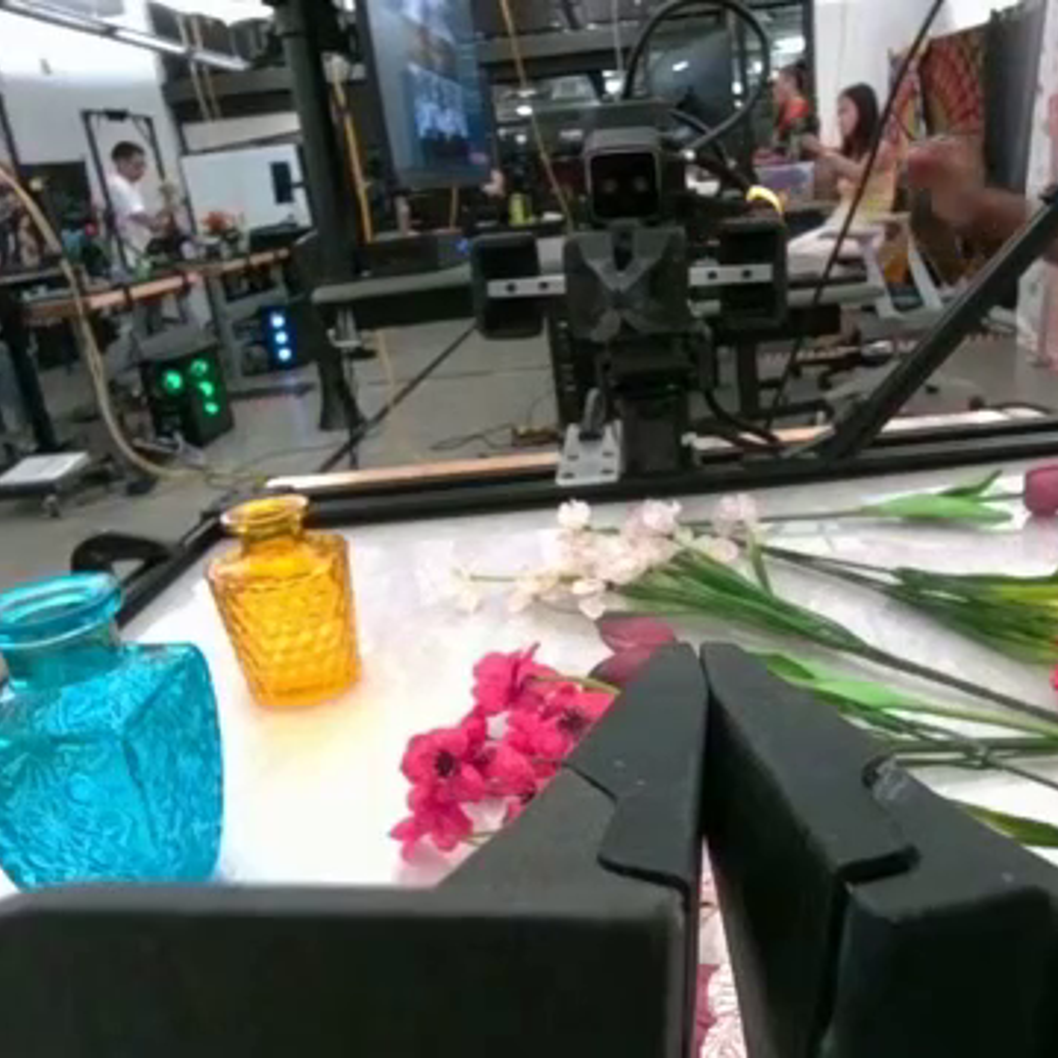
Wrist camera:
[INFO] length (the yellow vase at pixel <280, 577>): 11 centimetres
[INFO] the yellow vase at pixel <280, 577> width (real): 7 centimetres
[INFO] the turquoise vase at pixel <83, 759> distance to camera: 32 centimetres
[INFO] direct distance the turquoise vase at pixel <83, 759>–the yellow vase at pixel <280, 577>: 19 centimetres
